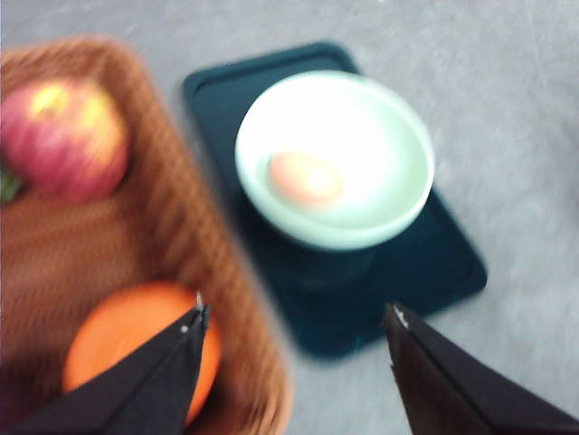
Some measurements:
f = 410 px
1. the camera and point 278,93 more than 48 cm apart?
no
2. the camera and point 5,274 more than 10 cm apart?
yes
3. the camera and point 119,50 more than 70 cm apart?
no
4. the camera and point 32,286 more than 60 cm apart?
no
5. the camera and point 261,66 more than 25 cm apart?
yes
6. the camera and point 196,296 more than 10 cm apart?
yes
